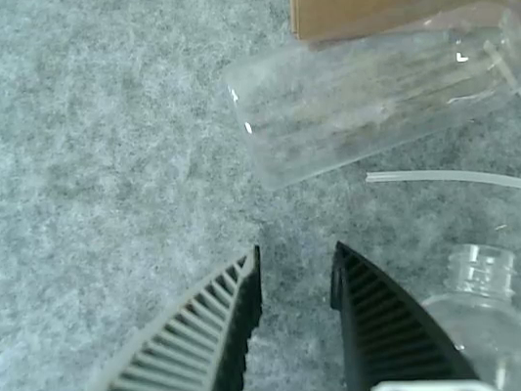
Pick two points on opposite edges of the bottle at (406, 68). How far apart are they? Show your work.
Actual size ≈ 5.3 cm
Opposite edges: (386, 11), (429, 132)
Apparent size = √((429 - 386)² + (132 - 11)²) = 128 px
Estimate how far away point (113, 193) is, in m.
0.179
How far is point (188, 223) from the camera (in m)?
0.175
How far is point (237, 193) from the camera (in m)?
0.176
